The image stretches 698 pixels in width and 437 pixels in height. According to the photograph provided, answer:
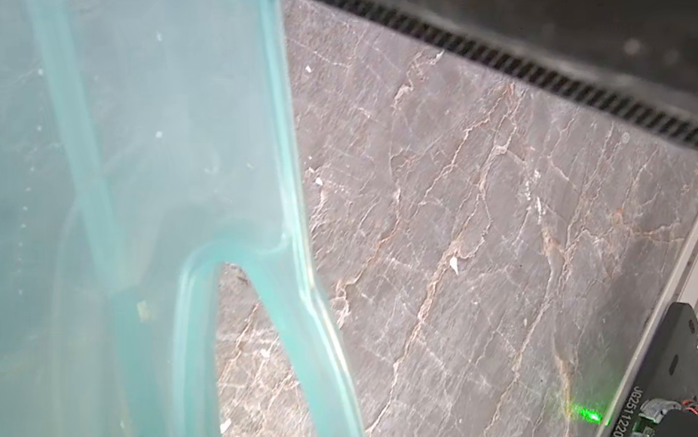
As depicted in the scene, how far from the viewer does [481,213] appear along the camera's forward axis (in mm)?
249

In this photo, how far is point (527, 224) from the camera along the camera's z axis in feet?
0.88

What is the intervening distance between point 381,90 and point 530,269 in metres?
0.13

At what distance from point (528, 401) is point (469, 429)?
1.76 inches

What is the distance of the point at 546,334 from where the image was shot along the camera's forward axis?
27.6cm

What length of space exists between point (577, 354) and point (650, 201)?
0.12 meters

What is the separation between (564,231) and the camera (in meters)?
0.29

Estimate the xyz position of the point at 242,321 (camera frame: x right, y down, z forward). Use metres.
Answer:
(-0.037, 0.034, 0.178)

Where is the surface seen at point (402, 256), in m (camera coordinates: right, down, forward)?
(0.023, 0.015, 0.220)

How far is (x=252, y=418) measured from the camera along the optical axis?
0.590 ft

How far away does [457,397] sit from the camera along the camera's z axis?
0.24 meters

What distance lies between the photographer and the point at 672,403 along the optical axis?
1.035 feet

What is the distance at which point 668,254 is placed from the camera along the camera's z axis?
357mm

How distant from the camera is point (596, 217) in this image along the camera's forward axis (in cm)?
30.5

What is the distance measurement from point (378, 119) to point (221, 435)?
0.13 meters

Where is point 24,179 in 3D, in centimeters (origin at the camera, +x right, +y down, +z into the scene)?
(-8.7, -1.0, 13.6)

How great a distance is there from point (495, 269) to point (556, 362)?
72mm
